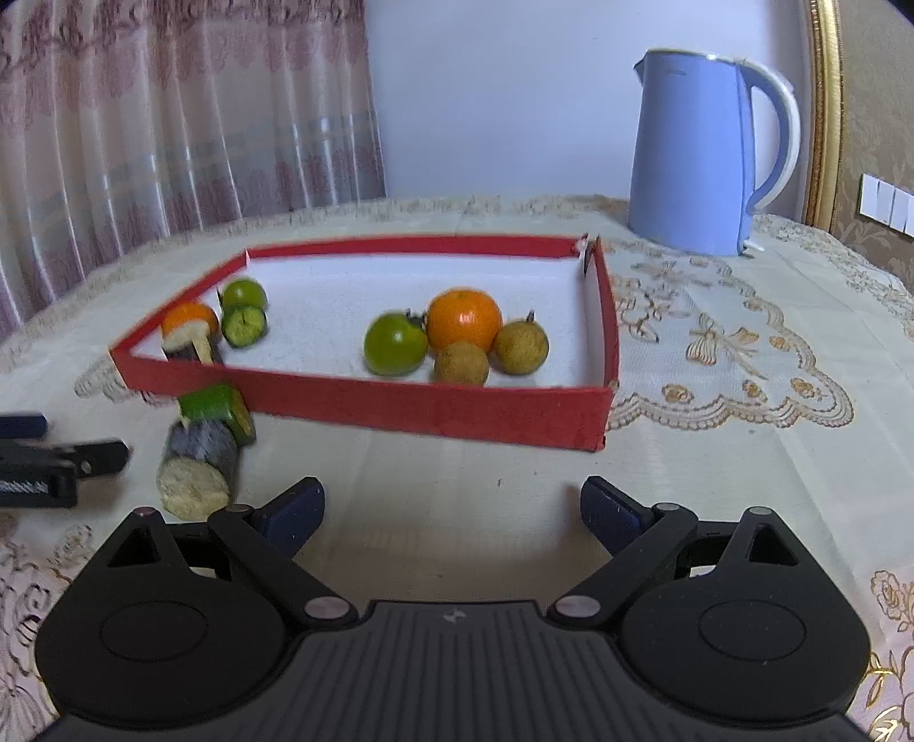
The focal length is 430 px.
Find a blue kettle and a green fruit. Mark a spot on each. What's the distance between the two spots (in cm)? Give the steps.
Blue kettle: pixel (696, 197), depth ≈ 35.6 cm
Green fruit: pixel (395, 338), depth ≈ 21.1 cm
Gap across the image ≈ 32.1 cm
Depth gap = 35.6 - 21.1 = 14.5 cm
Total distance = √(gap across the image² + depth gap²) = √(32.1² + 14.5²) = 35.2 cm
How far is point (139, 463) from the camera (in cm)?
17.9
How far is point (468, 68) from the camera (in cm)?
90.9
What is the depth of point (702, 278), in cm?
32.4
